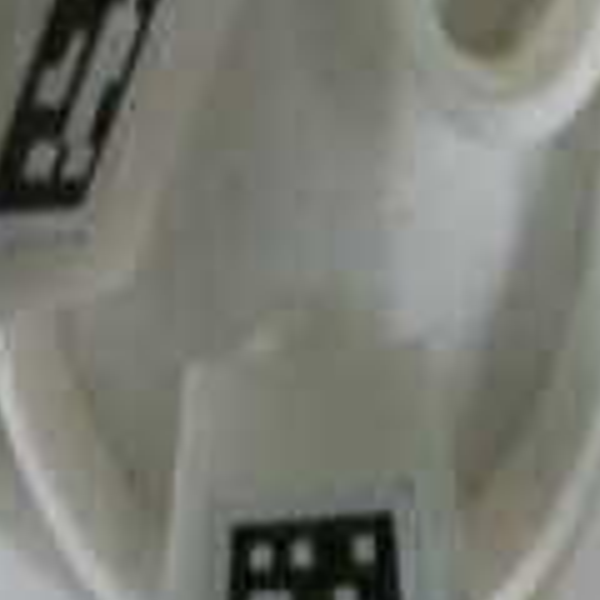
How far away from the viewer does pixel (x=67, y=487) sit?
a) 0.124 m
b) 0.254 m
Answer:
a) 0.124 m
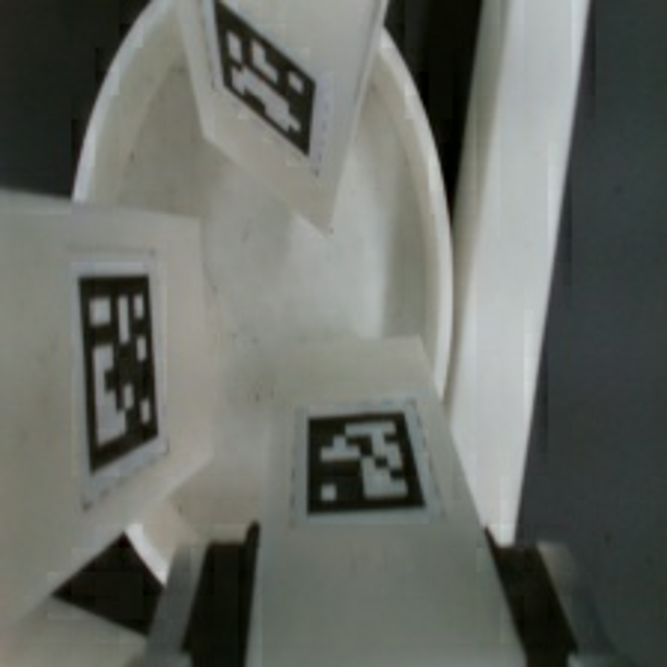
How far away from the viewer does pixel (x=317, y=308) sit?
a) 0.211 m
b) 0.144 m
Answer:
b) 0.144 m
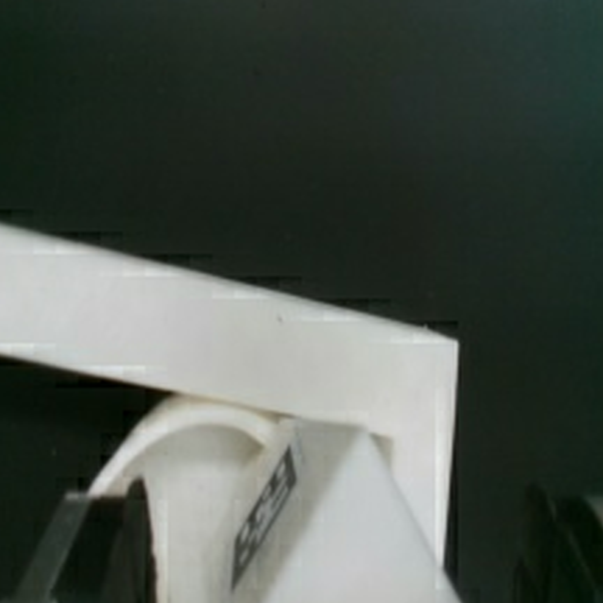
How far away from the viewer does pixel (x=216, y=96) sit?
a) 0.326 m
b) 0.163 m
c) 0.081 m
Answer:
b) 0.163 m
